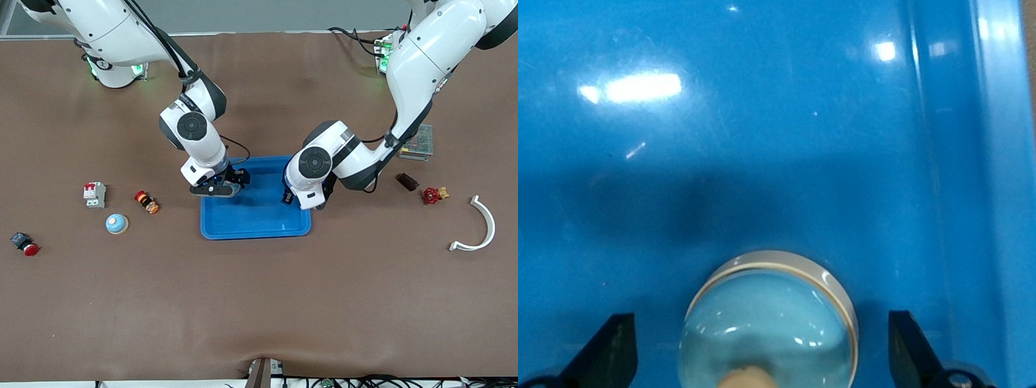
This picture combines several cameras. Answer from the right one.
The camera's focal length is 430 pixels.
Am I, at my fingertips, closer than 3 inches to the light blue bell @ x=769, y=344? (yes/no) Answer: yes
